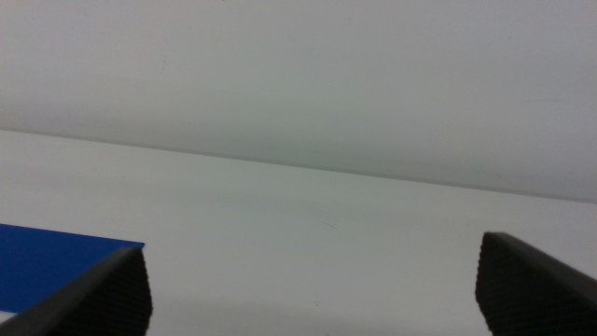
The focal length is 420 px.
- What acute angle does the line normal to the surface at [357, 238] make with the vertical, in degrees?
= 0
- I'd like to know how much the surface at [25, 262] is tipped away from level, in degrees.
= 3
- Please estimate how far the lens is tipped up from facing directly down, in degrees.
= 64
